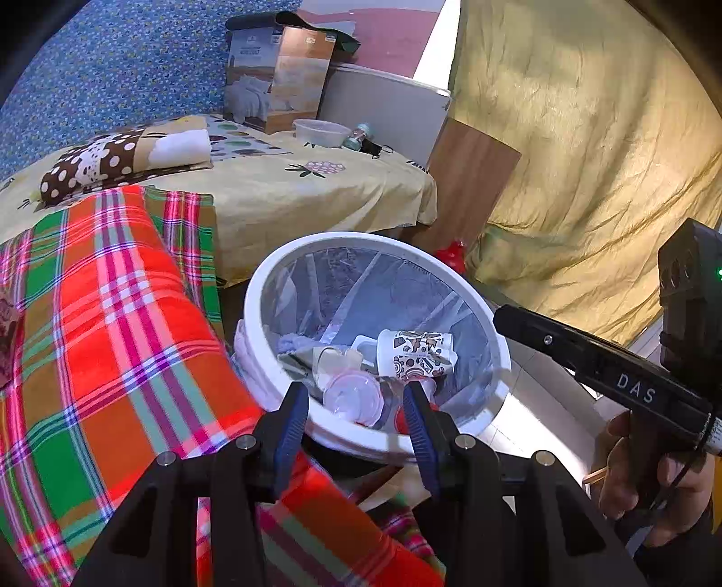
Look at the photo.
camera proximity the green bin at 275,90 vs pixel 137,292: green bin not visible
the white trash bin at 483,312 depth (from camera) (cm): 27.4
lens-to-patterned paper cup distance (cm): 27.9
